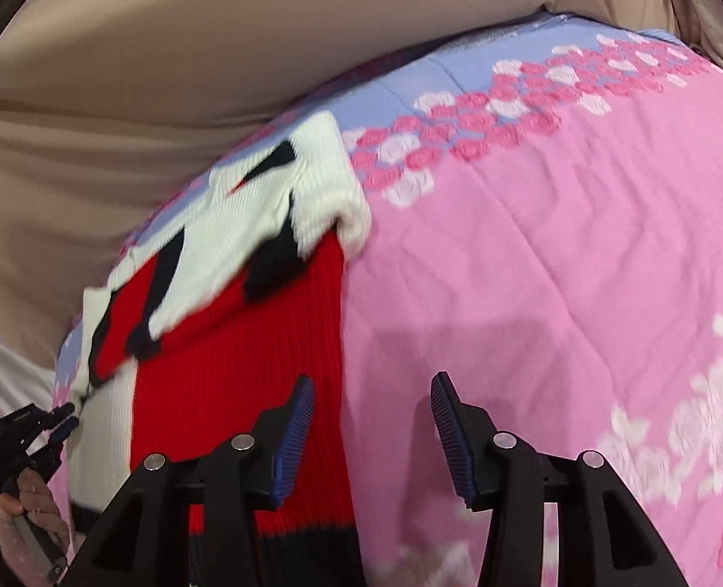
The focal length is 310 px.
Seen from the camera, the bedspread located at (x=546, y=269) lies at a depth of 13.4 centimetres.
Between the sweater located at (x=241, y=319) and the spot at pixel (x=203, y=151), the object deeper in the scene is the spot at pixel (x=203, y=151).
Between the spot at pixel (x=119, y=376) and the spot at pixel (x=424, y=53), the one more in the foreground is the spot at pixel (x=119, y=376).
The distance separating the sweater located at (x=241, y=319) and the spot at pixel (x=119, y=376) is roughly 20.3 centimetres.
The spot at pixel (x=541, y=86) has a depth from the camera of 20.5 centimetres.
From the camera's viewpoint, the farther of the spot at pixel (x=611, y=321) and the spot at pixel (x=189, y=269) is the spot at pixel (x=189, y=269).
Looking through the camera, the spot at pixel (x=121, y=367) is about 25.6 centimetres away.
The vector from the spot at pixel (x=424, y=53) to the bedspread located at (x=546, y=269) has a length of 39.8 centimetres.
